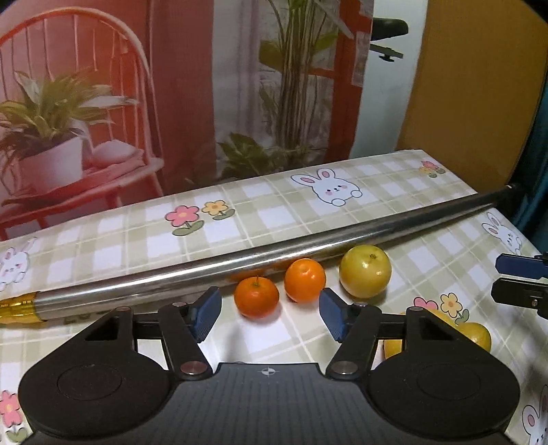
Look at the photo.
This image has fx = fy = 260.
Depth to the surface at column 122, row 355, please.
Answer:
5.7 cm
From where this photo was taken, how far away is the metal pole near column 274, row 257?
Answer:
20.8 cm
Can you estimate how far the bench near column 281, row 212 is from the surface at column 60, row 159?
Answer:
39.2 cm
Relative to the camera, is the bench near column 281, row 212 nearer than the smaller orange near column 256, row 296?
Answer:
no
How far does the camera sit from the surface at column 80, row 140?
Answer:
32.4 cm
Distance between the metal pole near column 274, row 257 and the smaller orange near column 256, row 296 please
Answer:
4.0 cm
